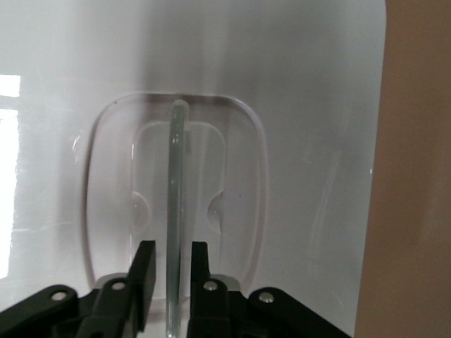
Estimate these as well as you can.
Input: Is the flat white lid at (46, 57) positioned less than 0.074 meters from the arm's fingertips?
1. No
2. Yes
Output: 1
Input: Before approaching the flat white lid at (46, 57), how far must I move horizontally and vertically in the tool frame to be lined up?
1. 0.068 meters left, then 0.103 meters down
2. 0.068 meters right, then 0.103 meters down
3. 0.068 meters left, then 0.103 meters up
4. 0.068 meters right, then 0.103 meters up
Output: 3
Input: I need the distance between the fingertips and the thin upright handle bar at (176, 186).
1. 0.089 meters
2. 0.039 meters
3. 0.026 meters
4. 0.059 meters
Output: 2
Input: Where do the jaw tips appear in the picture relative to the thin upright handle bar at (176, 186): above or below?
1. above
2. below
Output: 2
